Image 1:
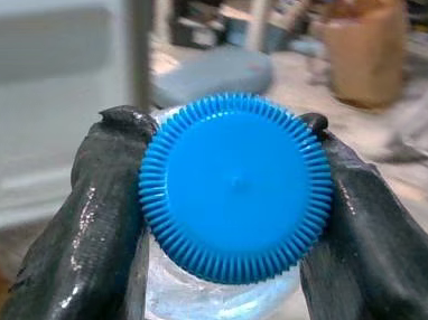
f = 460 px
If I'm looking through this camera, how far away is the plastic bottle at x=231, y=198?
I'd estimate 7.1cm.
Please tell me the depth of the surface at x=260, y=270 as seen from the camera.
Around 7.1cm.
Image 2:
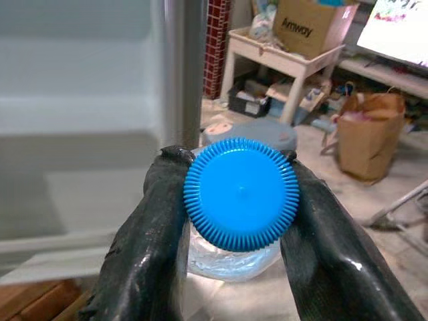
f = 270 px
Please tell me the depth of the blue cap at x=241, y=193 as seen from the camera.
The camera is 7.1cm from the blue cap at x=241, y=193.
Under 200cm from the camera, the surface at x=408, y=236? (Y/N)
Y
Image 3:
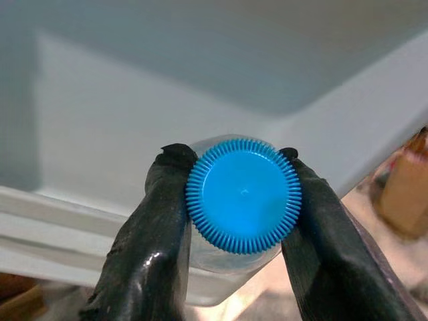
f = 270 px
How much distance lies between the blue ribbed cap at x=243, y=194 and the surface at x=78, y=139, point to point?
Around 22.0cm.
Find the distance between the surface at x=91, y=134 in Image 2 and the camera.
Looks like 33.2cm.
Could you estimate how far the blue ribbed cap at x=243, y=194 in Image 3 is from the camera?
About 7.2cm.
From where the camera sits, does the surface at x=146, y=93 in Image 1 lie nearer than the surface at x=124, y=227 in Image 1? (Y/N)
N
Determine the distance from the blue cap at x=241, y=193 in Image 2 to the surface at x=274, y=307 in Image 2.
I'd say 88.7cm.
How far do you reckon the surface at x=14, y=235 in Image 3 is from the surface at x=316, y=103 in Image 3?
Roughly 27.9cm.
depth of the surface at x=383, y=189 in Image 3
Around 103.6cm.
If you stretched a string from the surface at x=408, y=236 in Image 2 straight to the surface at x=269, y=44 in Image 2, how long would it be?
Around 103.6cm.
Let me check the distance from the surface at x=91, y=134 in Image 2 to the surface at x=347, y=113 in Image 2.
Just about 116.7cm.
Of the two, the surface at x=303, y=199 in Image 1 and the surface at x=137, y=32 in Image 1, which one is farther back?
The surface at x=137, y=32 in Image 1.
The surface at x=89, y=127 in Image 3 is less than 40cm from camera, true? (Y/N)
Y
